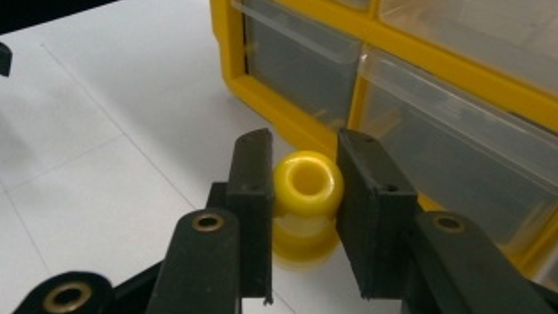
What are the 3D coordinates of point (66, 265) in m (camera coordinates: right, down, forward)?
(-0.129, 0.066, 0.233)

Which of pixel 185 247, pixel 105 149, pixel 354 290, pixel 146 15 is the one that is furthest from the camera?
pixel 146 15

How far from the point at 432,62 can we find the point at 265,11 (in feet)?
0.403

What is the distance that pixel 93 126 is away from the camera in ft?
1.048

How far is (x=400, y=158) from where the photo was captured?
9.57 inches

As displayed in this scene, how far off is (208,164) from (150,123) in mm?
72

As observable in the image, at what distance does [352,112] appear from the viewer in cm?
24.6

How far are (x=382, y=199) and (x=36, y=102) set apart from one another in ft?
1.185

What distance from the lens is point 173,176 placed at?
28.4cm

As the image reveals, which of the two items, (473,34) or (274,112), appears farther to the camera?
(274,112)

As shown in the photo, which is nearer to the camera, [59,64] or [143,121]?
[143,121]

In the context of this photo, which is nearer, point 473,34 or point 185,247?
point 185,247

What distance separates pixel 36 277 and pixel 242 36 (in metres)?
0.221

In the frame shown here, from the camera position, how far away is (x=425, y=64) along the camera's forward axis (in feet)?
0.623

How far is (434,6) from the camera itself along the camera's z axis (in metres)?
0.177

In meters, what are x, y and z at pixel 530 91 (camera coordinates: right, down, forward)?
(0.104, -0.027, 0.161)

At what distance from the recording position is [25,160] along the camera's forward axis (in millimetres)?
291

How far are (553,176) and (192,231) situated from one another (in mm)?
160

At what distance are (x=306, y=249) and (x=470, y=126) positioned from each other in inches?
4.95

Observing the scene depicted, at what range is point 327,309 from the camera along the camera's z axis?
0.718 ft

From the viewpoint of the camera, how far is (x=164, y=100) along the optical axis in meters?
0.346

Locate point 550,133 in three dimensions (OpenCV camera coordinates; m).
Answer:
(0.114, -0.010, 0.164)

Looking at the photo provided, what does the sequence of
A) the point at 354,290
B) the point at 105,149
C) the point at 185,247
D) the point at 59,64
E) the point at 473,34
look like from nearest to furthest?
the point at 185,247 < the point at 473,34 < the point at 354,290 < the point at 105,149 < the point at 59,64
